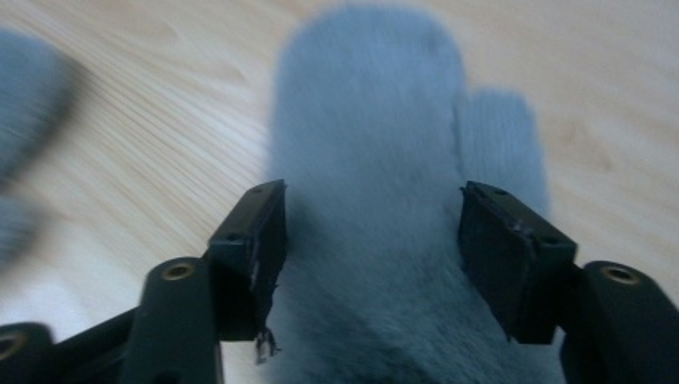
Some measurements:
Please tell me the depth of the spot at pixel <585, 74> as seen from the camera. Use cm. 18.2
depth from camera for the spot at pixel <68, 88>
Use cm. 16.7
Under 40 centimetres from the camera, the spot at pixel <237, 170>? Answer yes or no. yes
